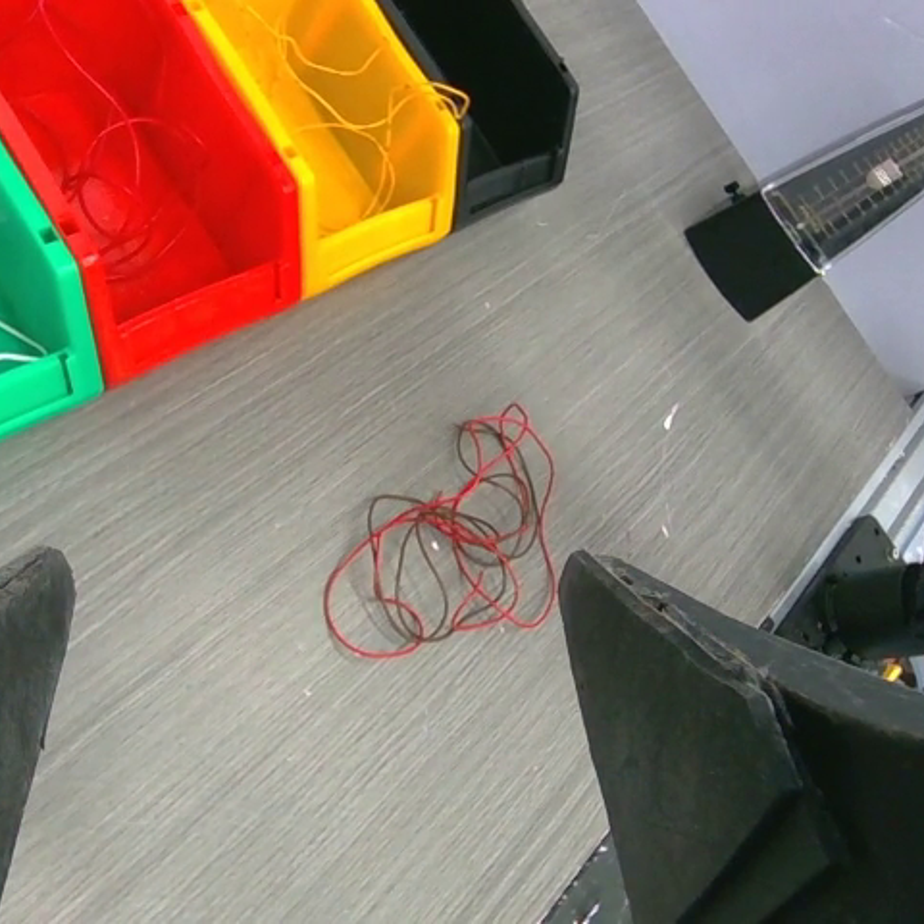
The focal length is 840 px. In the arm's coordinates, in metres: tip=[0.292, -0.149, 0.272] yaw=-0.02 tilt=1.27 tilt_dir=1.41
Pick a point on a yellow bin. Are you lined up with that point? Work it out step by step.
Yellow bin: at (359, 120)
Going straight down, the gripper lands at: (88, 696)
Gap right in the image ≈ 0.120 m
Gap up in the image ≈ 0.344 m
Image right, in the arm's axes = (cos(yaw), sin(yaw)) = (cos(-0.02), sin(-0.02)) = (1.000, -0.020)
Image up, in the arm's axes = (-sin(yaw), cos(yaw)) = (0.020, 1.000)
Move = gap right * image right + gap up * image up = 0.120 * (1.000, -0.020) + 0.344 * (0.020, 1.000) = (0.127, 0.342) m
New position = tip + move = (0.292, -0.149) + (0.127, 0.342) = (0.419, 0.193) m
Distance to move = sqrt(0.127^2 + 0.342^2) = 0.365 m
Lined up (within 0.02 m)? 0.365 >= 0.02, so no
